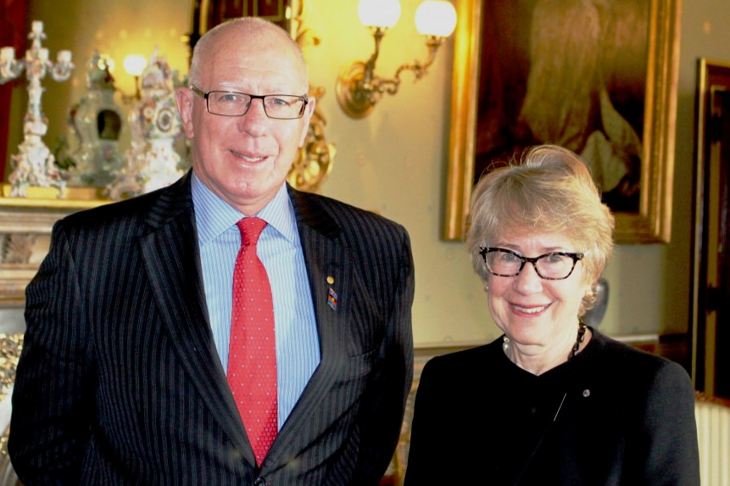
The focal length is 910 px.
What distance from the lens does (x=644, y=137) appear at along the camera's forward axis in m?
6.05

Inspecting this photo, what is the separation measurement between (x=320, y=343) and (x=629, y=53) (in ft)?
14.9

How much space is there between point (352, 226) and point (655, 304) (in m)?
4.69

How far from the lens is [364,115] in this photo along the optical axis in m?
4.90

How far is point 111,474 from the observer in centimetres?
198

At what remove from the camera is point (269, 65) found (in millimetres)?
2051

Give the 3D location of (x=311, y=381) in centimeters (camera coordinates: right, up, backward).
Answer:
(-12, -31, -202)

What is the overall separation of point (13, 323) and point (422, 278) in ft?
7.66

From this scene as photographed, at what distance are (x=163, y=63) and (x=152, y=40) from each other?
0.23 metres

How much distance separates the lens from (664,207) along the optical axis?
6.14 m

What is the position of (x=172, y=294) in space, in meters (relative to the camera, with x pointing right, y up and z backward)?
(-0.42, -0.11, -2.00)

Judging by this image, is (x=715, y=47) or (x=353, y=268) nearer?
(x=353, y=268)

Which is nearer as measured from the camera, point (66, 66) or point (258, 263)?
point (258, 263)

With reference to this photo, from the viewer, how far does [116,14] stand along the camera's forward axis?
157 inches

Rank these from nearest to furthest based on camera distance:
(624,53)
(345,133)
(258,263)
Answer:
(258,263), (345,133), (624,53)

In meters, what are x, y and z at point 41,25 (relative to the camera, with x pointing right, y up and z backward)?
(-1.34, 0.90, -3.77)

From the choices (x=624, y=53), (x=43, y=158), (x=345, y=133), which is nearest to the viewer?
(x=43, y=158)

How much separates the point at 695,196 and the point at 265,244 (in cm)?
511

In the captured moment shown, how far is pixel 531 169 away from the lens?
6.80 feet

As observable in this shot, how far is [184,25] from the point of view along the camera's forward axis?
13.7 ft

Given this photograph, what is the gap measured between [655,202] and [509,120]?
138cm

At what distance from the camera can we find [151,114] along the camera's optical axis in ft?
12.7

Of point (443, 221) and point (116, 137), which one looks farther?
point (443, 221)
